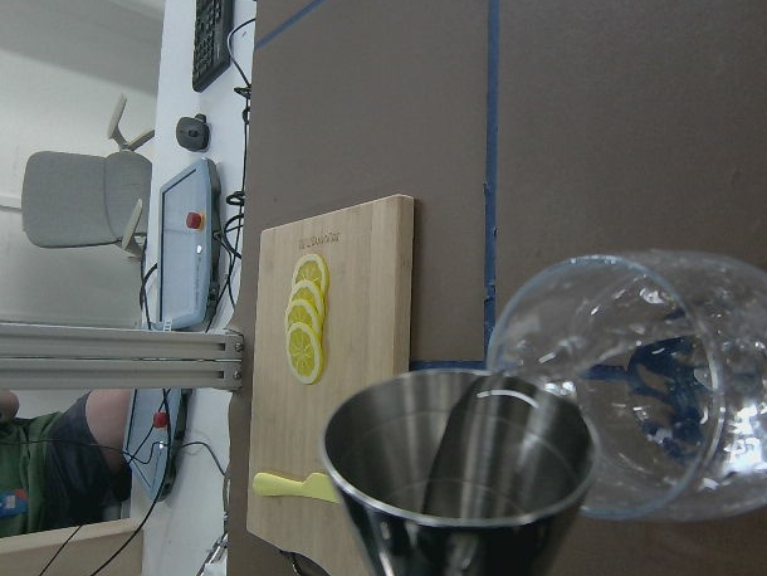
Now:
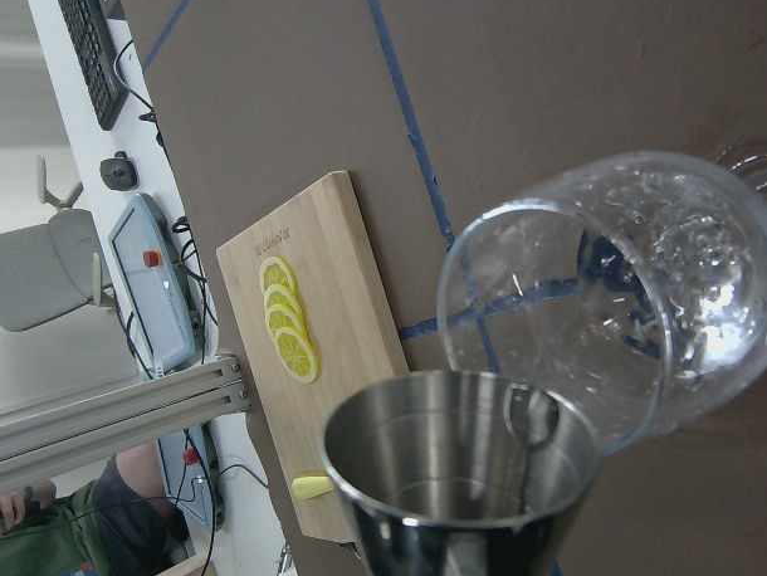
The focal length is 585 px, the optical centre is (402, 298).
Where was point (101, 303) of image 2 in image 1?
[127, 248]
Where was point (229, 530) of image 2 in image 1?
[171, 504]
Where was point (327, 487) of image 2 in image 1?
[288, 489]
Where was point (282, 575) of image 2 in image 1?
[208, 565]
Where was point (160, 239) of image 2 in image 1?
[209, 205]
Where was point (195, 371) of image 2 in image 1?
[199, 337]
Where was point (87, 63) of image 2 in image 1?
[202, 26]
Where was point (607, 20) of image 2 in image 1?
[708, 139]
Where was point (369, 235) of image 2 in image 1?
[413, 264]
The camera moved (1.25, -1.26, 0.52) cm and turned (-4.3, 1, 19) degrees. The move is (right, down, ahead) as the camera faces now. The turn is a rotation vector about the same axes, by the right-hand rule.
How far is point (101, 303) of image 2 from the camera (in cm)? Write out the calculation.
Match in image 1: (127, 248)
Lens distortion: small
Without the rotation = (127, 248) rotated by (4.3, -1, -19) degrees = (105, 299)
Parallax in x = 105 − 101 = 4 px, too small to triangulate
Depth by eye ≈ 186.6 cm
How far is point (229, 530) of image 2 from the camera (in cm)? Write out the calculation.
Match in image 1: (171, 504)
Lens distortion: small
Without the rotation = (171, 504) rotated by (4.3, -1, -19) degrees = (237, 521)
Parallax in y = 521 − 530 = -9 px, too small to triangulate
Depth by eye ≈ 111.5 cm
